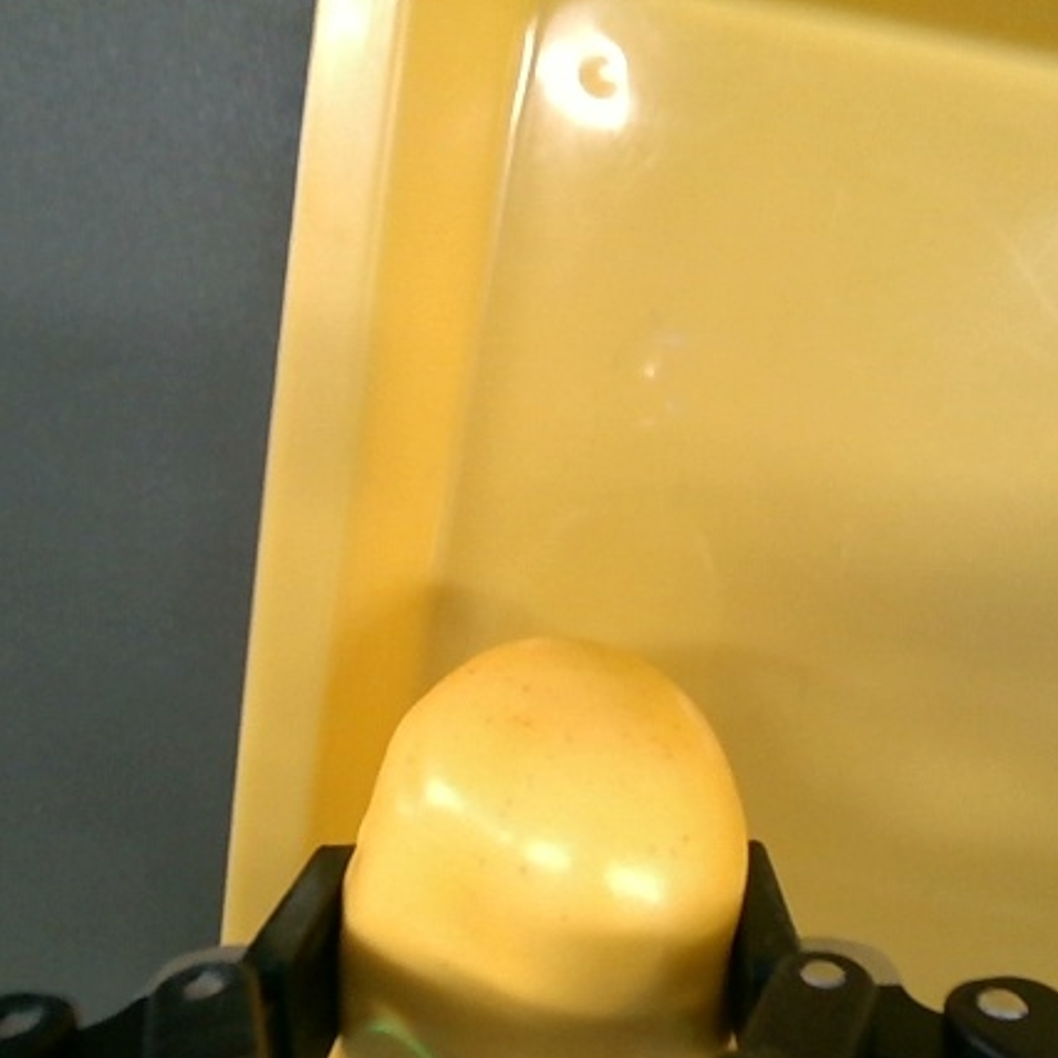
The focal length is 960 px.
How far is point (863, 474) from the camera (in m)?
0.171
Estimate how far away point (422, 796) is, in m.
0.121
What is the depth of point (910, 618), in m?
0.177
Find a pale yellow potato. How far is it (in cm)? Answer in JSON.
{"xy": [548, 868], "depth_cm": 11.4}
